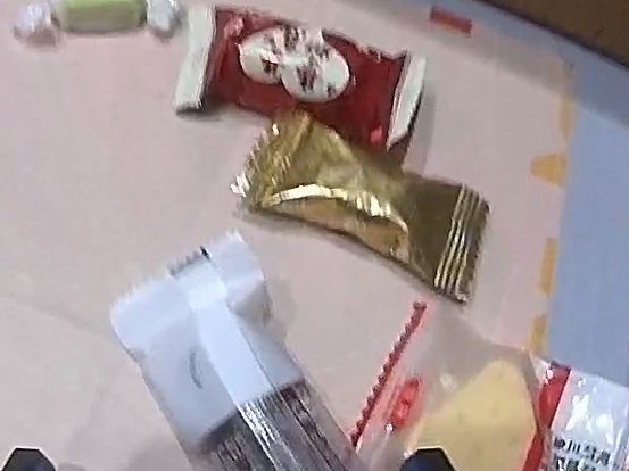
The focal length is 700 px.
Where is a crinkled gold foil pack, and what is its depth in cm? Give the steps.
Location: (367, 205)
Edges: (251, 151), (480, 252)
Apparent span = sqrt((480 - 251)^2 + (252 - 151)^2) = 250 px
Real span: about 6.0 cm
Distance = focal length * real span / apparent span = 700 * 6.0 / 250 = 16.8 cm
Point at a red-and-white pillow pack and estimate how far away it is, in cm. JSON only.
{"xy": [299, 68], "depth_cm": 16.4}
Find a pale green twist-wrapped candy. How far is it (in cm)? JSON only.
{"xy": [100, 6], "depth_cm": 18.6}
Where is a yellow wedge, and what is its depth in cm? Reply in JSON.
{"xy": [498, 432], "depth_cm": 13.3}
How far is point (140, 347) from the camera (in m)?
0.143
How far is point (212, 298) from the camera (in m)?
0.136
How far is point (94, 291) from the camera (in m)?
0.154
